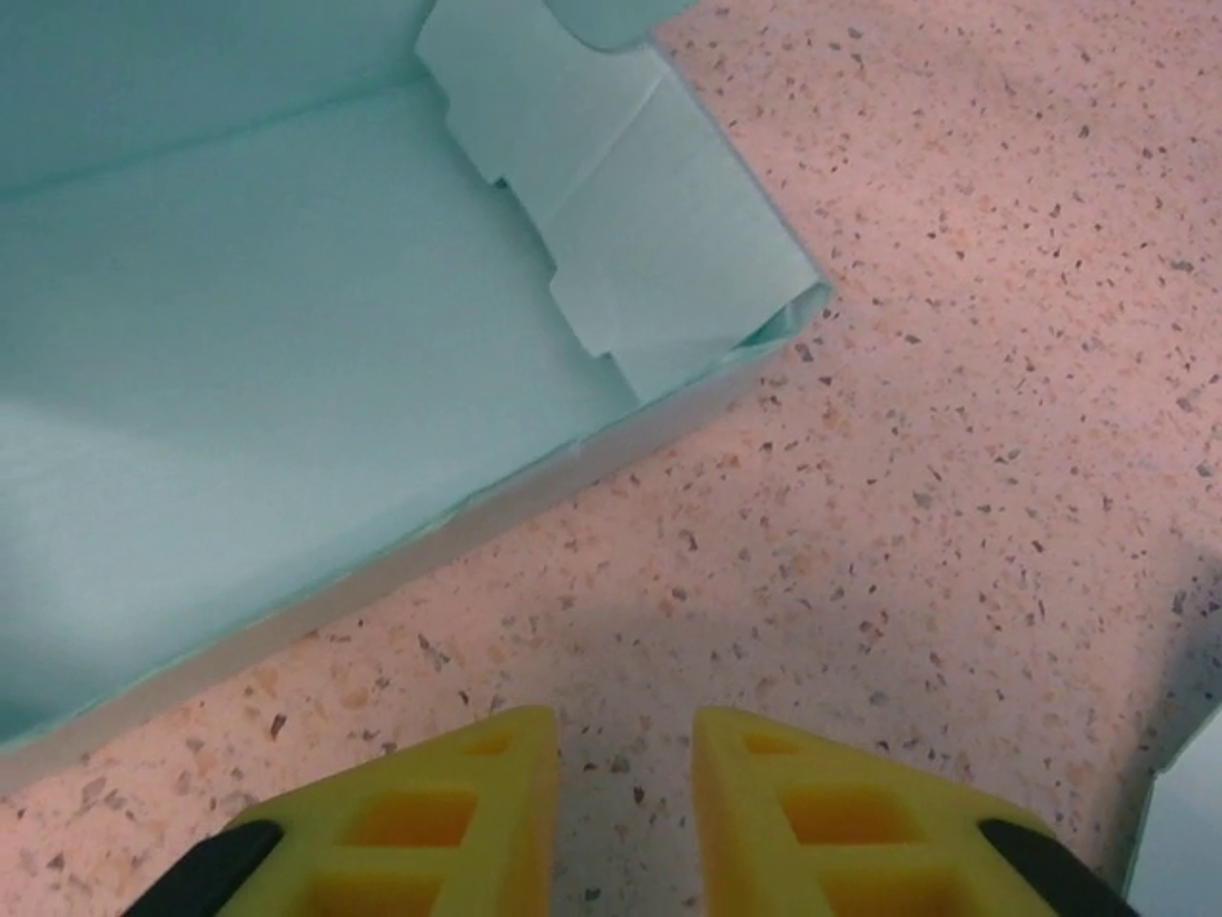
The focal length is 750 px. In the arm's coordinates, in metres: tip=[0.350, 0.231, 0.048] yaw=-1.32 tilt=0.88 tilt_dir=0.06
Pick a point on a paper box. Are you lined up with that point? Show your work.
Paper box: pixel (367, 272)
Where the gripper would land, going straight down: (577, 753)
Offset right in the image ≈ -0.043 m
Offset up in the image ≈ 0.090 m
Image right, in the arm's axes = (cos(yaw), sin(yaw)) = (cos(-1.32), sin(-1.32)) = (0.248, -0.969)
Image up, in the arm's axes = (-sin(yaw), cos(yaw)) = (0.969, 0.248)
Move = offset right × image right + offset up × image up = -0.043 × (0.248, -0.969) + 0.090 × (0.969, 0.248) = (0.077, 0.064) m
Goal = tip + move = (0.350, 0.231) + (0.077, 0.064) = (0.427, 0.295) m
Distance to move = √(0.077² + 0.064²) = 0.100 m
Lined up (within 0.02 m)? 0.100 ≥ 0.02, so no
